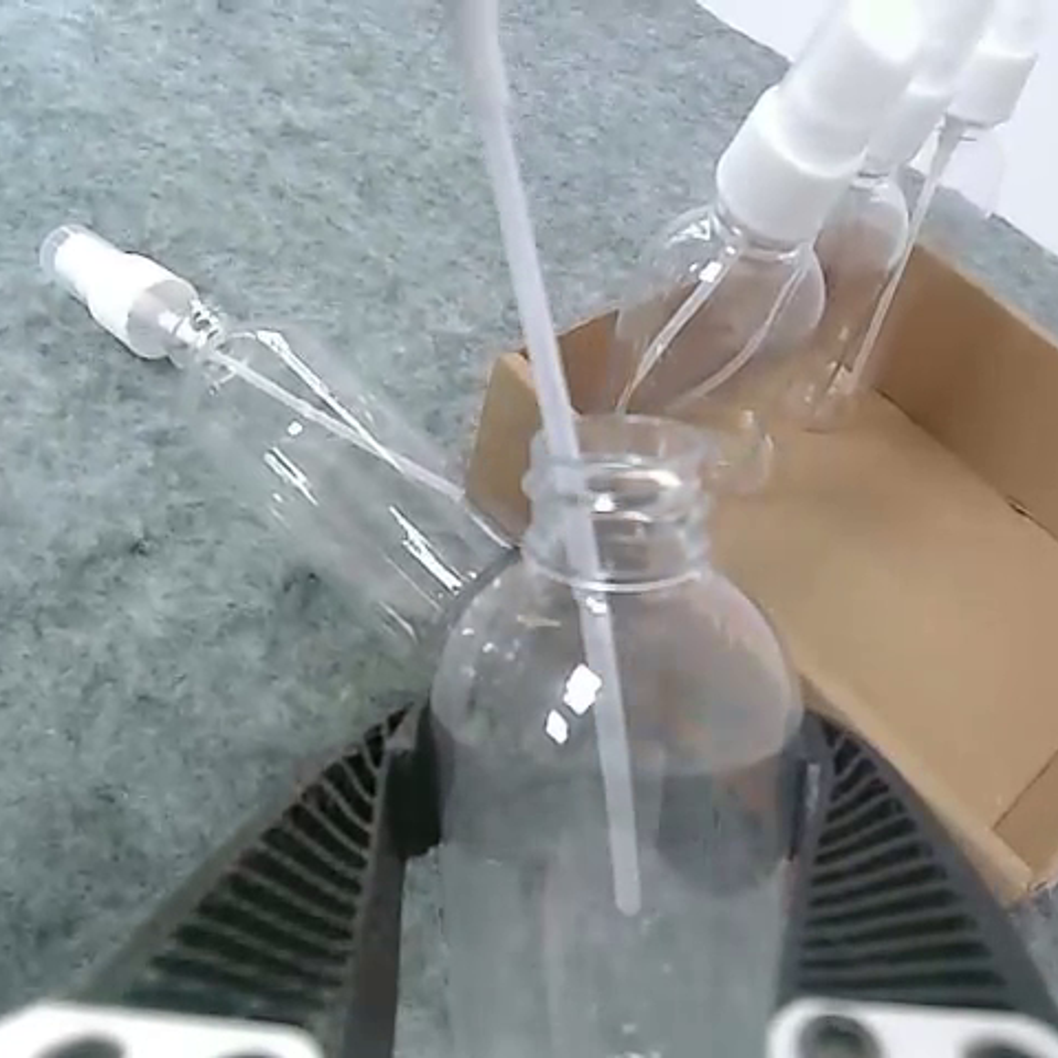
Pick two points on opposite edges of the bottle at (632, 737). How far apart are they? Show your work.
Actual span ≈ 4.4 cm
Opposite edges: (433, 737), (803, 737)
Apparent span = 803 - 433 = 370 px
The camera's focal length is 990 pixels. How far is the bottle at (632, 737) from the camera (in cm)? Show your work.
Distance from the camera = focal length * actual span / apparent span = 990 * 4.4 / 370 = 11.8 cm
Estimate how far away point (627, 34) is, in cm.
43.3
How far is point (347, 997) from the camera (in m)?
0.083
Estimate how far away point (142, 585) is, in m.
0.233
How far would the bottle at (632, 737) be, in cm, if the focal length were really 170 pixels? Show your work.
Distance from the camera = focal length * actual span / apparent span = 170 * 4.4 / 370 = 2.0 cm
